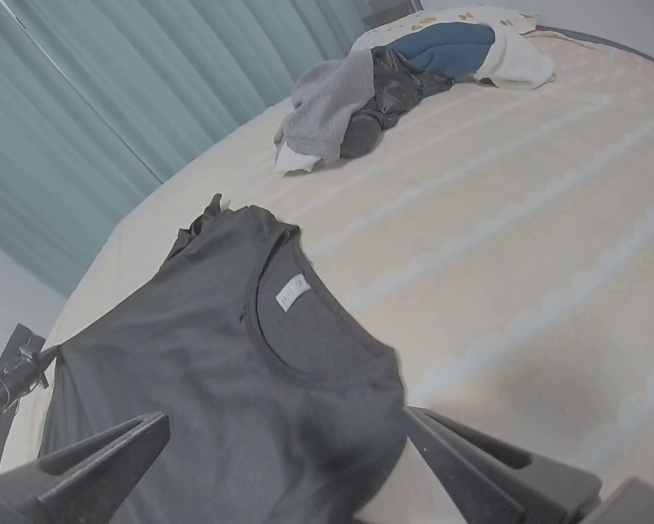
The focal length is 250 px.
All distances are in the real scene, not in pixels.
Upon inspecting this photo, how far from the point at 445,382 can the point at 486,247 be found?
103mm

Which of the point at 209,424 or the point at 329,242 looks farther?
the point at 329,242

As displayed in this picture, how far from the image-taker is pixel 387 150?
323mm

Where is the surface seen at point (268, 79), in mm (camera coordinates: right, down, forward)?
(-273, -994, 1181)

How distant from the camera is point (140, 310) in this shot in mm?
301

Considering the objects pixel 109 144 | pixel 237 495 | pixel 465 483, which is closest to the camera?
pixel 465 483

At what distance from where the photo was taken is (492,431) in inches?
3.99

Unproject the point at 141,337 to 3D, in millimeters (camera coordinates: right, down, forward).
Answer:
(-238, 94, 258)

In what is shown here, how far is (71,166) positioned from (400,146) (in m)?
1.940

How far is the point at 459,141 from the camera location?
0.274 metres

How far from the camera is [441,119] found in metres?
0.326

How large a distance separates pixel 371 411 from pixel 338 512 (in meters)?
0.057

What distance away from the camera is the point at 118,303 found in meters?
0.359

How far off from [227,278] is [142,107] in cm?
149.1

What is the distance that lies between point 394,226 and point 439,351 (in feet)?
0.389

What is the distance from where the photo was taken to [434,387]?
13.0cm

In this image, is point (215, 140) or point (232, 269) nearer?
point (232, 269)

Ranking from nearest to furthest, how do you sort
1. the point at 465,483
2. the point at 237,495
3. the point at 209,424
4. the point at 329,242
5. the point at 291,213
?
the point at 465,483, the point at 237,495, the point at 209,424, the point at 329,242, the point at 291,213

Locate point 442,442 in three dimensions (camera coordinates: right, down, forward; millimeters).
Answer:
(38, 54, 64)

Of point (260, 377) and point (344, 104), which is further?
point (344, 104)

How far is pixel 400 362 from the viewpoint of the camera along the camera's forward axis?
5.80 inches

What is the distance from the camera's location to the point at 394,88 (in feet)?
1.207

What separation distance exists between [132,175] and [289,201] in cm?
155.3
